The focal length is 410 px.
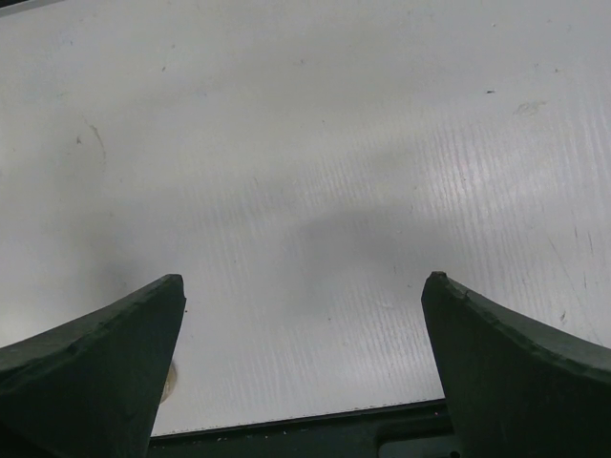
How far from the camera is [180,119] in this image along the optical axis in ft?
0.94

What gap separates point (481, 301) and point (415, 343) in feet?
0.54

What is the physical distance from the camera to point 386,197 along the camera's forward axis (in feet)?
0.86

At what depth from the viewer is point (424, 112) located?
252 millimetres

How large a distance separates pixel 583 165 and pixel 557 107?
1.46 inches

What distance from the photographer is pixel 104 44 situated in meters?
0.29

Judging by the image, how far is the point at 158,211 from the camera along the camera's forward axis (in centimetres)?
29.7

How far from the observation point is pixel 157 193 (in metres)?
0.30

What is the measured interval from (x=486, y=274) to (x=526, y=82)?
11.6 cm

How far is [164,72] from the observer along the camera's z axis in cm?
28.6

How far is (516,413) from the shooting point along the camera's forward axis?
3.28 inches

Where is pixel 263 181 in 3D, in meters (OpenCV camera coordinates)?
(-0.029, -0.032, 0.278)

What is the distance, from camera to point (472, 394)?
0.348 ft

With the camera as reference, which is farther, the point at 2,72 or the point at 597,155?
the point at 2,72

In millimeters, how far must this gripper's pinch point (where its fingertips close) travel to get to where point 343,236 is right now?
124

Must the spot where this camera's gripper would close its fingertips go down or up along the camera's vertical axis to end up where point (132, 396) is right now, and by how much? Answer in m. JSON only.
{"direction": "down", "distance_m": 0.024}

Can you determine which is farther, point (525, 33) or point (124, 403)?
point (525, 33)

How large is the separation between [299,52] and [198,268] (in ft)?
0.53

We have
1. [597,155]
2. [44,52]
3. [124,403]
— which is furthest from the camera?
[44,52]

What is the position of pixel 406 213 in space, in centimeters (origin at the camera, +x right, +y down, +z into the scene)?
(6.4, -1.0, 26.0)

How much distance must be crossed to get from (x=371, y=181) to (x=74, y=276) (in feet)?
0.78

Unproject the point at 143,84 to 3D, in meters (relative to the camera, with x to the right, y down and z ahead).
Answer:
(-0.114, -0.102, 0.290)

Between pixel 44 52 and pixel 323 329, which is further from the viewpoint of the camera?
pixel 44 52

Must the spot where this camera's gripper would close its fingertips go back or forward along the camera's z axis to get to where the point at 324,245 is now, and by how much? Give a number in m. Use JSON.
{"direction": "forward", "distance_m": 0.124}

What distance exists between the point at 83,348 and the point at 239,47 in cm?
23.9

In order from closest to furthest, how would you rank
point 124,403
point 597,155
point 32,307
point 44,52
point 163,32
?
point 124,403, point 597,155, point 163,32, point 44,52, point 32,307

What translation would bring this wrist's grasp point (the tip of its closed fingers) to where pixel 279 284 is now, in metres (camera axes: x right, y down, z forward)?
(-0.017, 0.019, 0.134)
